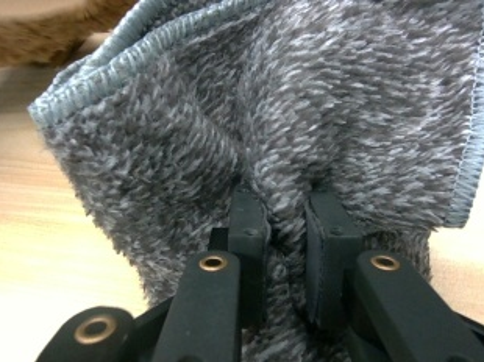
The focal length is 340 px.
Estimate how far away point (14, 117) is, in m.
0.25
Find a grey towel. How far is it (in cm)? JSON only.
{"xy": [294, 117], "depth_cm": 8.5}
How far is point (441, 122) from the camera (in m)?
0.08
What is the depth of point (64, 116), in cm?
7.4
